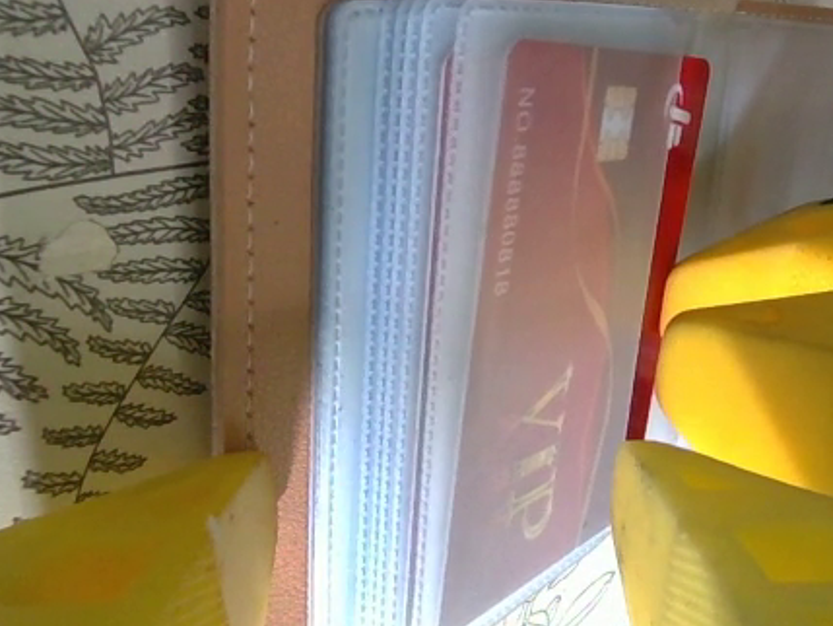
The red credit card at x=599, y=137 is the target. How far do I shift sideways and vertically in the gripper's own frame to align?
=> To line the gripper up with the red credit card at x=599, y=137 in its own frame, it should move 2.2 centimeters to the right and 3.4 centimeters up.
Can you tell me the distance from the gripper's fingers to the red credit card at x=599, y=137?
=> The fingertips are 5.1 centimeters from the red credit card at x=599, y=137.
